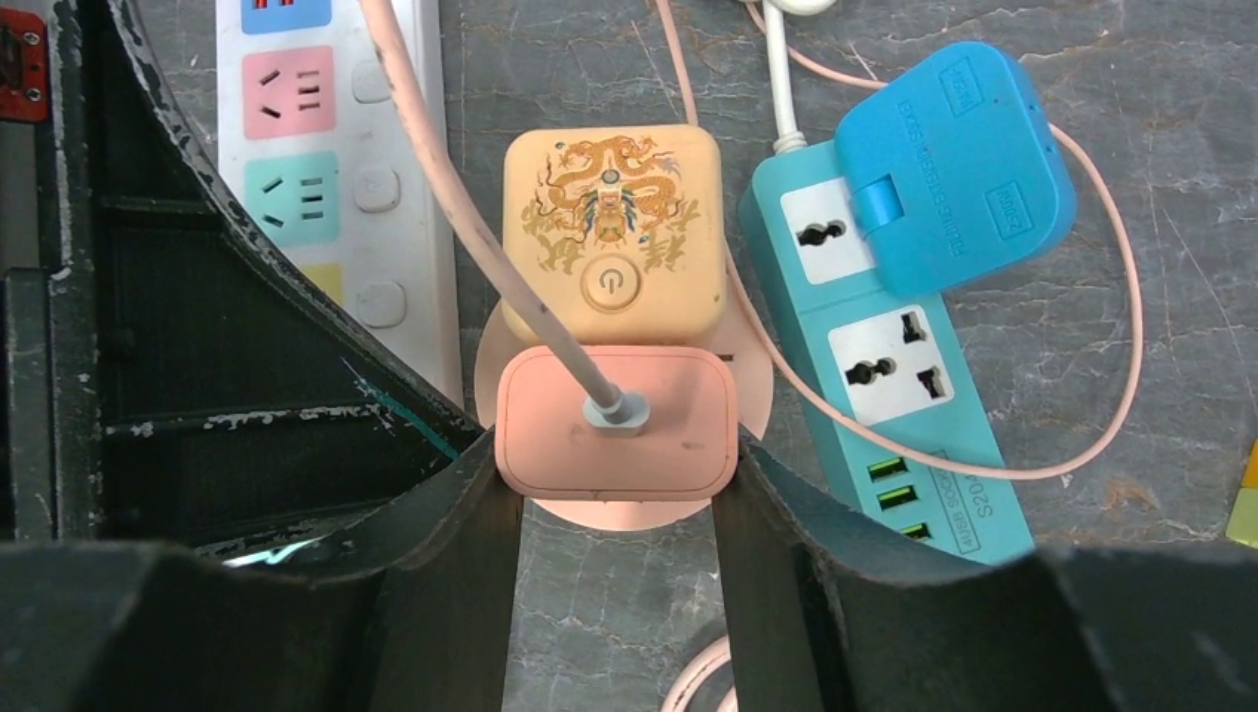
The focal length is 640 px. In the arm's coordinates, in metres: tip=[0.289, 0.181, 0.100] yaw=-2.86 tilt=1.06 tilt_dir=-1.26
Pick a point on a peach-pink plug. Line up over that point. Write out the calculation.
Peach-pink plug: pixel (616, 423)
Where the gripper would land: (618, 430)
Offset right in the image ~ 0.002 m
Offset up in the image ~ -0.002 m
Image right, in the arm's axes = (cos(yaw), sin(yaw)) = (cos(-2.86), sin(-2.86)) = (-0.961, -0.278)
Image up, in the arm's axes = (-sin(yaw), cos(yaw)) = (0.278, -0.961)
Move = offset right * image right + offset up * image up = 0.002 * (-0.961, -0.278) + (-0.002) * (0.278, -0.961) = (-0.002, 0.001) m
Goal = tip + move = (0.289, 0.181) + (-0.002, 0.001) = (0.287, 0.182) m
Distance to move = sqrt((-0.002)**2 + 0.001**2) = 0.002 m
Lined up before moving (within 0.02 m)? 0.002 < 0.02, so yes
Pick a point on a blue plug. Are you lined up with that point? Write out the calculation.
Blue plug: pixel (950, 163)
Where the gripper would land: (618, 430)
Offset right in the image ~ 0.093 m
Offset up in the image ~ 0.077 m
Image right, in the arm's axes = (cos(yaw), sin(yaw)) = (cos(-2.86), sin(-2.86)) = (-0.961, -0.278)
Image up, in the arm's axes = (-sin(yaw), cos(yaw)) = (0.278, -0.961)
Move = offset right * image right + offset up * image up = 0.093 * (-0.961, -0.278) + 0.077 * (0.278, -0.961) = (-0.068, -0.100) m
Goal = tip + move = (0.289, 0.181) + (-0.068, -0.100) = (0.221, 0.081) m
Distance to move = sqrt((-0.068)**2 + (-0.100)**2) = 0.121 m
Lined up (within 0.02 m)? 0.121 >= 0.02, so no
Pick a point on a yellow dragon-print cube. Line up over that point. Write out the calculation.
Yellow dragon-print cube: pixel (608, 223)
Where the gripper would land: (618, 430)
Offset right in the image ~ -0.003 m
Offset up in the image ~ 0.051 m
Image right, in the arm's axes = (cos(yaw), sin(yaw)) = (cos(-2.86), sin(-2.86)) = (-0.961, -0.278)
Image up, in the arm's axes = (-sin(yaw), cos(yaw)) = (0.278, -0.961)
Move = offset right * image right + offset up * image up = -0.003 * (-0.961, -0.278) + 0.051 * (0.278, -0.961) = (0.017, -0.048) m
Goal = tip + move = (0.289, 0.181) + (0.017, -0.048) = (0.306, 0.133) m
Distance to move = sqrt(0.017**2 + (-0.048)**2) = 0.051 m
Lined up before moving (within 0.02 m)? 0.051 >= 0.02, so no
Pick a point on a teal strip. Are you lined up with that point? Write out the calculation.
Teal strip: pixel (890, 386)
Where the gripper would land: (618, 430)
Offset right in the image ~ 0.085 m
Offset up in the image ~ 0.018 m
Image right, in the arm's axes = (cos(yaw), sin(yaw)) = (cos(-2.86), sin(-2.86)) = (-0.961, -0.278)
Image up, in the arm's axes = (-sin(yaw), cos(yaw)) = (0.278, -0.961)
Move = offset right * image right + offset up * image up = 0.085 * (-0.961, -0.278) + 0.018 * (0.278, -0.961) = (-0.077, -0.041) m
Goal = tip + move = (0.289, 0.181) + (-0.077, -0.041) = (0.212, 0.140) m
Distance to move = sqrt((-0.077)**2 + (-0.041)**2) = 0.087 m
Lined up (within 0.02 m)? 0.087 >= 0.02, so no
